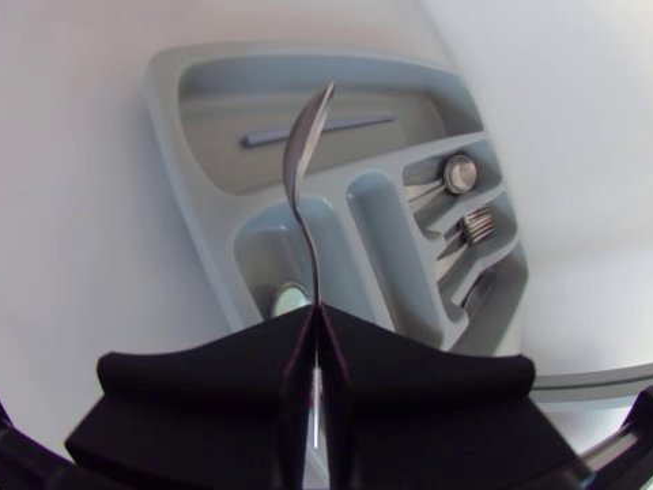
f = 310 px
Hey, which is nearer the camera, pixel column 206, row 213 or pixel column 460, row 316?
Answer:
pixel column 206, row 213
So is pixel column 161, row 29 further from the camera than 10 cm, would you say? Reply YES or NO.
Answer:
YES
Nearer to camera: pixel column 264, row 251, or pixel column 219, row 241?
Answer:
pixel column 219, row 241
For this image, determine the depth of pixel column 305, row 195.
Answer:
15 cm
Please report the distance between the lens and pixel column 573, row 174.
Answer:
45 cm
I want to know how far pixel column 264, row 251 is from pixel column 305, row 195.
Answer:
4 cm
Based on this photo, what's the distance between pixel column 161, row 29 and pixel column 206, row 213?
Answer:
14 cm
